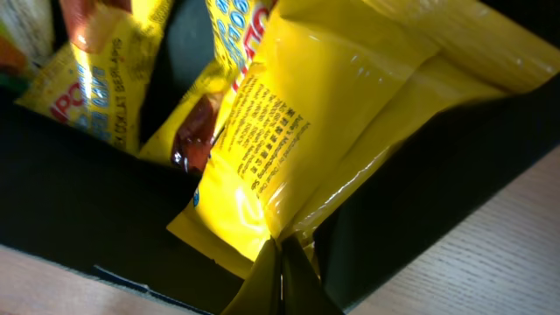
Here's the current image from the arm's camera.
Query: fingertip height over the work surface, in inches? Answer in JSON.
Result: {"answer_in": 2.7}
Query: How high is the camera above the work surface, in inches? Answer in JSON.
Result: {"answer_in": 5.1}
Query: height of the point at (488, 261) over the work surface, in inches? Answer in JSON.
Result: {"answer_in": 0.0}
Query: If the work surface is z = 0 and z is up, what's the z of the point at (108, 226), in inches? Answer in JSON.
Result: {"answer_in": 2.4}
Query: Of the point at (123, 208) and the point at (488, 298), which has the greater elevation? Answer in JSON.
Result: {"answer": "point at (123, 208)"}
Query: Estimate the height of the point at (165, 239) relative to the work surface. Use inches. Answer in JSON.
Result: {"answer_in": 2.3}
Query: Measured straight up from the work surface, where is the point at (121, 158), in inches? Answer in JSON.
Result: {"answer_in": 1.0}
